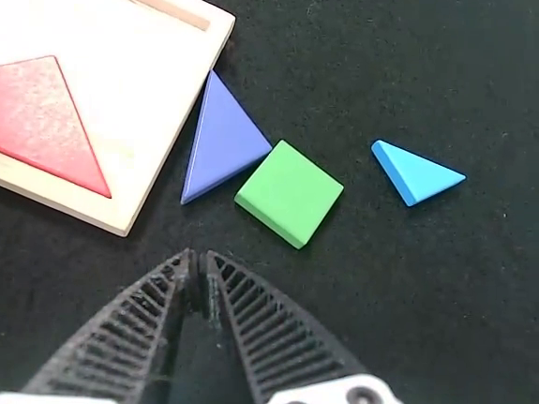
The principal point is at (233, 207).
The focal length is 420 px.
1. How is the green square positioned relative to the camera? Give its x, y, z in millimetres, where the axes are x right, y down, z forward.
(23, -5, 180)
